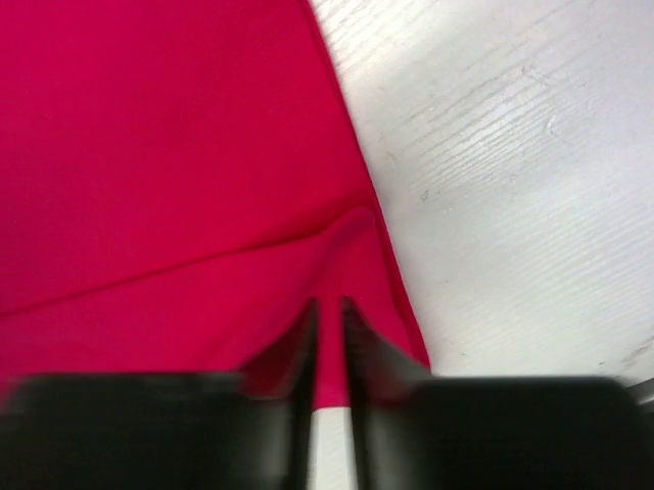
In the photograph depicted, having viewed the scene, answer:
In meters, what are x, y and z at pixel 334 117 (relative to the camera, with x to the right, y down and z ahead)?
(0.000, -0.054, 0.163)

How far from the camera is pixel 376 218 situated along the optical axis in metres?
0.18

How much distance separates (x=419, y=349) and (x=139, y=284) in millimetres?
148

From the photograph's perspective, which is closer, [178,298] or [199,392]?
[199,392]

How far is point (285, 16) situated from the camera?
149mm

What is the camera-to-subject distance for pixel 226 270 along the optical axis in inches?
7.71

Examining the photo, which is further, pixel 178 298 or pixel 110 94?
pixel 178 298

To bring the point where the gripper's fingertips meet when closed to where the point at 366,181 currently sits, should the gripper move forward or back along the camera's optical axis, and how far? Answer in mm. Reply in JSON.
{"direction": "forward", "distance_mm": 22}

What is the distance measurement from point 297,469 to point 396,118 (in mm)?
132

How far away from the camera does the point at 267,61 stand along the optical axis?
0.514ft

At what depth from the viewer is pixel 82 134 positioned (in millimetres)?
176

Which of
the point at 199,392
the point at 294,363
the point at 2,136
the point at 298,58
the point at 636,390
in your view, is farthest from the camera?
the point at 636,390

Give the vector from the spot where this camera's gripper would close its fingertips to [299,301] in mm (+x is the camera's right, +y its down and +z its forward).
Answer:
(-16, 7, 49)

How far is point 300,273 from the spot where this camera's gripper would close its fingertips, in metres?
0.04

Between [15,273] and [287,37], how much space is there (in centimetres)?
18.8

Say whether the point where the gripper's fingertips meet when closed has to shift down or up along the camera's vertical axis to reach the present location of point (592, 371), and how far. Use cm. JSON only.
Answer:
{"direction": "down", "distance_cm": 4.3}

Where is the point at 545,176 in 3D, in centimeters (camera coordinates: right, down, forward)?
(8.7, -3.1, 16.5)

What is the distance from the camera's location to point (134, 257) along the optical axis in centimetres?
20.0

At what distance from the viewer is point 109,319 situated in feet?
0.71

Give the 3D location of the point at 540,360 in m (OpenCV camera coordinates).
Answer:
(0.104, 0.056, 0.203)

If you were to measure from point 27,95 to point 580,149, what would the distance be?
0.23m

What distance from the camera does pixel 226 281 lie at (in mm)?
198

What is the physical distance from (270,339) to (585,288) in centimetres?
15.4

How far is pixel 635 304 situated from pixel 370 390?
0.17 m

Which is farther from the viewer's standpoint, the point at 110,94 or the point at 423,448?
the point at 110,94

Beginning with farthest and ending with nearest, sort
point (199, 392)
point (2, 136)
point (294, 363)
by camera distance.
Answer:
point (2, 136) > point (294, 363) > point (199, 392)

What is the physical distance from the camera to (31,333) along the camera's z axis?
0.23 meters
